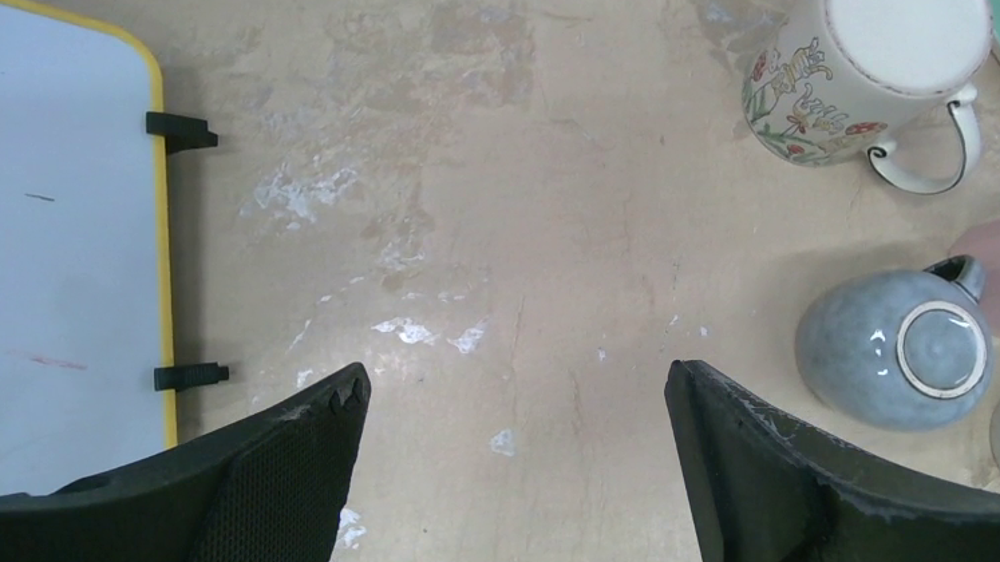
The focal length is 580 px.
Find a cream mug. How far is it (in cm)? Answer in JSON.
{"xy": [876, 54], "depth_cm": 30.8}
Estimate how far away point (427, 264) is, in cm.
37.9
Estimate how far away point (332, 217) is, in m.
0.38
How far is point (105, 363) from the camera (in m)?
0.31
